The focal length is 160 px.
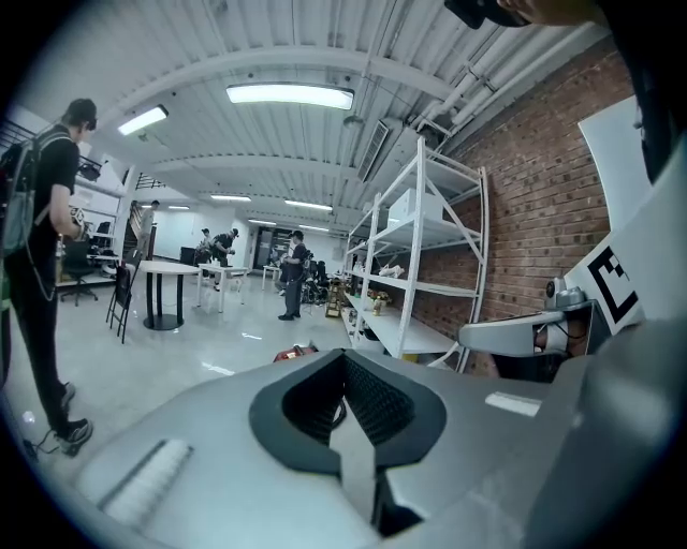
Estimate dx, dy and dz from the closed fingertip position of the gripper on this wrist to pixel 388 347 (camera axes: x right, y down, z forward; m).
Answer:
(0.279, 0.440, 0.865)

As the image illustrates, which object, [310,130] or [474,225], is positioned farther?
[310,130]

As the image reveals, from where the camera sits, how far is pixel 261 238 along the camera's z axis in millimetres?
5040

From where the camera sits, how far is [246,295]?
364.9cm

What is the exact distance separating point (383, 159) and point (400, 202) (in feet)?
4.105

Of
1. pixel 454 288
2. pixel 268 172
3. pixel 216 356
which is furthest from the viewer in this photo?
pixel 268 172

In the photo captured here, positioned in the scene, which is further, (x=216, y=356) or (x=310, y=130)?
(x=310, y=130)

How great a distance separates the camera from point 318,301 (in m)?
4.254

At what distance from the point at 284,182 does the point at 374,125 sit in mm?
2589

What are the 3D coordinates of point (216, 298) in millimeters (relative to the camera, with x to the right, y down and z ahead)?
(-2675, 561, 2873)

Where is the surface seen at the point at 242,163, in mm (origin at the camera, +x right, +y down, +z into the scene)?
(-1864, -1998, 2359)

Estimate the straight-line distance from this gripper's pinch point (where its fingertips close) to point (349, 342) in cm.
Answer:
233.2

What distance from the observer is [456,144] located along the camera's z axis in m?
1.238

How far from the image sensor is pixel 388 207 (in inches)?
72.66

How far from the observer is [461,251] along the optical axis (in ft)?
4.093

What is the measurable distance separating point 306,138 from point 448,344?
304.7 centimetres

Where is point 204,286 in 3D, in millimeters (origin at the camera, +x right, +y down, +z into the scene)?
(-3601, 385, 3434)

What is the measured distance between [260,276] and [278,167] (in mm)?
3714

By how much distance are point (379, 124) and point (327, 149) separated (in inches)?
43.98

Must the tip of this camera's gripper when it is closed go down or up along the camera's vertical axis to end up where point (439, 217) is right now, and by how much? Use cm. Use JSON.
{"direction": "up", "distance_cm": 46.7}

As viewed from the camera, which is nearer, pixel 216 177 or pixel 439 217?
pixel 439 217

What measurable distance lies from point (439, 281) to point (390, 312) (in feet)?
2.223

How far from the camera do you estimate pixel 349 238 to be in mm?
3755

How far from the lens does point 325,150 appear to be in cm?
225.7

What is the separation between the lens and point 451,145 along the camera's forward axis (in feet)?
4.263

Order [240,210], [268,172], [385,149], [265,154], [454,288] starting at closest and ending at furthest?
[454,288], [385,149], [265,154], [268,172], [240,210]

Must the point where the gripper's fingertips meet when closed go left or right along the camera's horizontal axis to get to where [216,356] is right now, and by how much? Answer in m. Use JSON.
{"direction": "left", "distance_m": 1.246}
